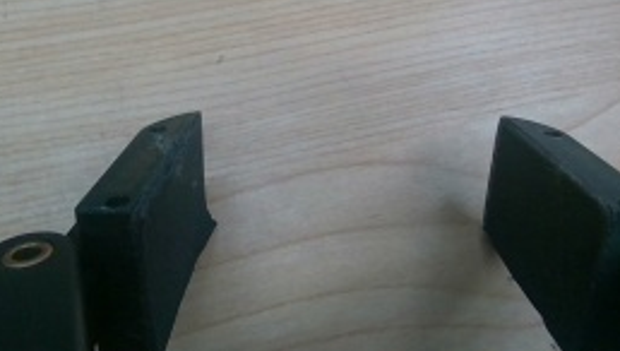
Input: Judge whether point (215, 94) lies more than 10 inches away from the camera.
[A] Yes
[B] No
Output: [B]
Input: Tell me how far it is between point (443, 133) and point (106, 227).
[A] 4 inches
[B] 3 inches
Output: [B]
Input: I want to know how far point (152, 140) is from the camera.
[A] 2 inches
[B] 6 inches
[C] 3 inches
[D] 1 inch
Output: [C]
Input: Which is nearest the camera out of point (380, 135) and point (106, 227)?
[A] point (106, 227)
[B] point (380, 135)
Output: [A]
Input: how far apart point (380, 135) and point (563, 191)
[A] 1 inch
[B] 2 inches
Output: [B]
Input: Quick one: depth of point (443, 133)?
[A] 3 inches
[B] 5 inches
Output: [B]
